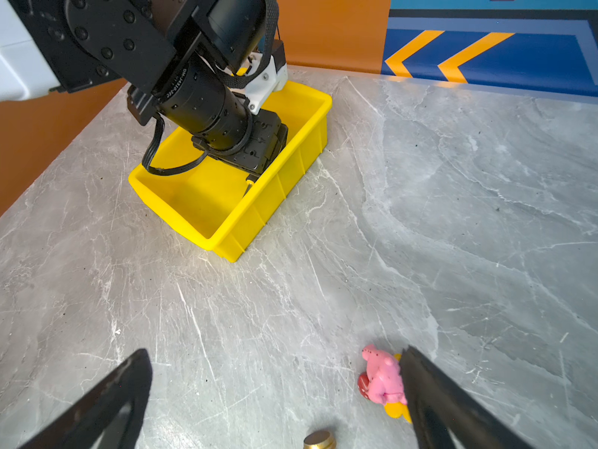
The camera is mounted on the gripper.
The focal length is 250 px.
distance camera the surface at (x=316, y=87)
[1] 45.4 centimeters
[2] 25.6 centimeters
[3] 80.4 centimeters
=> 1
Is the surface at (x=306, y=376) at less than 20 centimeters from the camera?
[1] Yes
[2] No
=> 2
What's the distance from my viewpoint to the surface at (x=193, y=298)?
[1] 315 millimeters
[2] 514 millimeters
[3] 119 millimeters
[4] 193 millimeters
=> 1
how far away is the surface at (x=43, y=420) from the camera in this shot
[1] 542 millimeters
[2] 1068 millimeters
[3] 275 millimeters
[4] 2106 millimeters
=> 3
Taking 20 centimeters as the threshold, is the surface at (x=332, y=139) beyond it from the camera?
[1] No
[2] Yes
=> 2
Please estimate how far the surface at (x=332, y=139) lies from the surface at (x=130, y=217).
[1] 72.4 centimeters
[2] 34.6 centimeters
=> 2
